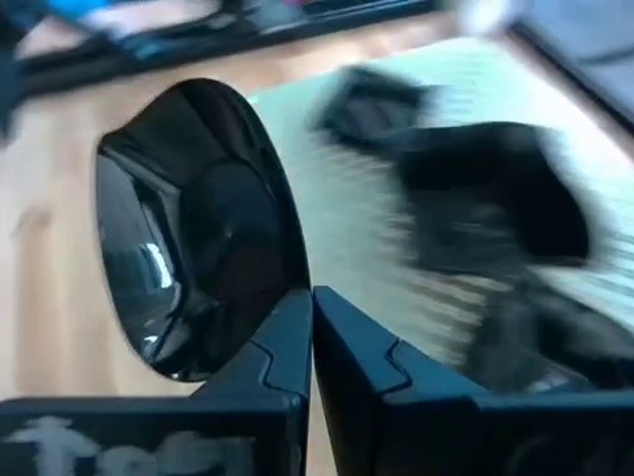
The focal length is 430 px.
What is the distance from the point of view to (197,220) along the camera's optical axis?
132 millimetres

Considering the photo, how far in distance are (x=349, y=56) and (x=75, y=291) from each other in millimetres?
443

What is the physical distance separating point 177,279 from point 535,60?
0.607 m

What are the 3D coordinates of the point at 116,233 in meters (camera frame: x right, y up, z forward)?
(-0.067, 0.002, 0.139)

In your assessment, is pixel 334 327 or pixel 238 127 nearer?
pixel 334 327

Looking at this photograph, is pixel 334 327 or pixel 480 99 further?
pixel 480 99

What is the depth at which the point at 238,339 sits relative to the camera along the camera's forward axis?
12.6 centimetres

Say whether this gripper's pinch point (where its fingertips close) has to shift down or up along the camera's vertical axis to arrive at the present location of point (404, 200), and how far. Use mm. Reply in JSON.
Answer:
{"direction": "up", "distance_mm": 40}

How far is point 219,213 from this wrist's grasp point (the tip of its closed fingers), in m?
0.044

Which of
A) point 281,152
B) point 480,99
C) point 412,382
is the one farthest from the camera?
point 480,99

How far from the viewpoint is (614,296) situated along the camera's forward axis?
1.296 ft

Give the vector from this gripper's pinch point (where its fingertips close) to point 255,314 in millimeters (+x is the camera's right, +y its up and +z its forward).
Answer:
(-19, -3, 13)

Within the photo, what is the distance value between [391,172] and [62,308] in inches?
11.98

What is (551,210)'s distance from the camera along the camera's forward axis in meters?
0.220

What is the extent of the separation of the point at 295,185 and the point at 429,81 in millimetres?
138

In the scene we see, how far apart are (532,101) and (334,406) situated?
0.960ft

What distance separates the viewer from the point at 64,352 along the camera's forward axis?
1.122ft

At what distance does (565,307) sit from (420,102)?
0.506 ft

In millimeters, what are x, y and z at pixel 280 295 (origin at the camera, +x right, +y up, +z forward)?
(-10, -16, 117)

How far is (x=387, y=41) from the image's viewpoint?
1.977 feet

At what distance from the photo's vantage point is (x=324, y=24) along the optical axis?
601 mm

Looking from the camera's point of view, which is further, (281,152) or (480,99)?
(480,99)

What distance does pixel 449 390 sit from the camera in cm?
6.2

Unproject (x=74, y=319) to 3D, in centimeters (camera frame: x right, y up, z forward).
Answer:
(-21.1, -7.1, 35.8)

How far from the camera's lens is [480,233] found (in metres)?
0.239

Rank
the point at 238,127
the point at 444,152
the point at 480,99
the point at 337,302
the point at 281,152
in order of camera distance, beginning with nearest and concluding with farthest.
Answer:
the point at 337,302 → the point at 238,127 → the point at 444,152 → the point at 281,152 → the point at 480,99

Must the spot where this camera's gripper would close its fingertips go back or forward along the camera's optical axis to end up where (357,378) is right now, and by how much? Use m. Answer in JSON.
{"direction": "back", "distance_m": 0.038}
